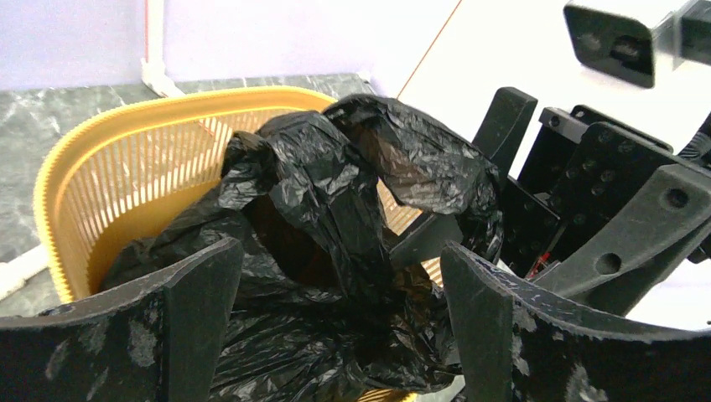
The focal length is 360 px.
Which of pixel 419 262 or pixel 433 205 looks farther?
pixel 419 262

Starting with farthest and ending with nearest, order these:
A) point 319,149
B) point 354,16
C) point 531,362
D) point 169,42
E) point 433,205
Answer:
point 354,16 → point 169,42 → point 319,149 → point 433,205 → point 531,362

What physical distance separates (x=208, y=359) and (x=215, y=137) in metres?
0.220

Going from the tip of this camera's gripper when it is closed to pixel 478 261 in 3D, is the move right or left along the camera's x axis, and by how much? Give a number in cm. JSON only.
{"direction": "right", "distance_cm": 4.5}

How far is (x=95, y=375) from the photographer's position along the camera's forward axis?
0.065m

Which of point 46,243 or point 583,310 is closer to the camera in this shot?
point 583,310

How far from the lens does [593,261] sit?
148 millimetres

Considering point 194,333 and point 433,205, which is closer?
point 194,333

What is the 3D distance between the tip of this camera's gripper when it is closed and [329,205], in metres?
0.043

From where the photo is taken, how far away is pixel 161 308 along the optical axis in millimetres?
87

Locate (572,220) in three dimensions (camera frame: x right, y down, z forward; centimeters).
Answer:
(11.1, 0.9, 18.3)

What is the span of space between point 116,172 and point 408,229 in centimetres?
20.1

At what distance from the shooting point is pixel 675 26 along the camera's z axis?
0.132 metres

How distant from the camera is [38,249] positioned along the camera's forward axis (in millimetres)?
400

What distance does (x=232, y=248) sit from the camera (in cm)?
13.9

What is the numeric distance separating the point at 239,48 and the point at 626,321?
2.474ft

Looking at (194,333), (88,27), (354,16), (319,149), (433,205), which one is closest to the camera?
(194,333)

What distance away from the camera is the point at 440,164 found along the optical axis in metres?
0.159

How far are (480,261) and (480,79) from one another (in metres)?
0.757

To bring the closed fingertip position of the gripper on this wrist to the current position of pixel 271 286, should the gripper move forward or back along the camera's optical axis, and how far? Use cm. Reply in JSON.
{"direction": "forward", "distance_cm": 7.1}

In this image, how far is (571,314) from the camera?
7.4cm

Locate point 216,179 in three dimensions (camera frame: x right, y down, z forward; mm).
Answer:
(-131, -23, 344)

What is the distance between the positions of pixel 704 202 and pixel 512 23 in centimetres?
69.9

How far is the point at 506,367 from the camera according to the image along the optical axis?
0.085 metres

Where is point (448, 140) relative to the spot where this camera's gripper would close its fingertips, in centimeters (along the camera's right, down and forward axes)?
(4.8, -4.5, 1.0)

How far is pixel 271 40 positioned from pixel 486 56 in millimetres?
445

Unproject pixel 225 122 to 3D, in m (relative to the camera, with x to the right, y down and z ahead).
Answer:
(-0.104, -0.065, 0.292)
